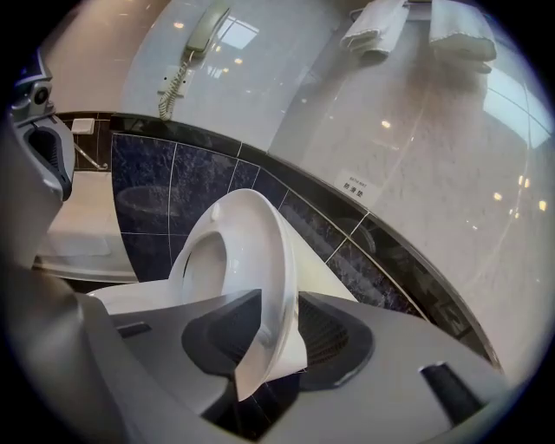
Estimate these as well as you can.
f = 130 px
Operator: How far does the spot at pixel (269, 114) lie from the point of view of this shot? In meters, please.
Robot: 0.413 meters.
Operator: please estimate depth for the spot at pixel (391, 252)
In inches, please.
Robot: 7.4 inches.
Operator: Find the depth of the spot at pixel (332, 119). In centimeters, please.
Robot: 27.9 centimeters.
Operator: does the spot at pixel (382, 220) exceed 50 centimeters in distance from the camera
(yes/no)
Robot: No.
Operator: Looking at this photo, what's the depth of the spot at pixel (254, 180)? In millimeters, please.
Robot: 575 millimeters.
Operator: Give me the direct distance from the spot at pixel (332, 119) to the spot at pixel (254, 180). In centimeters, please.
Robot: 39.8 centimeters.
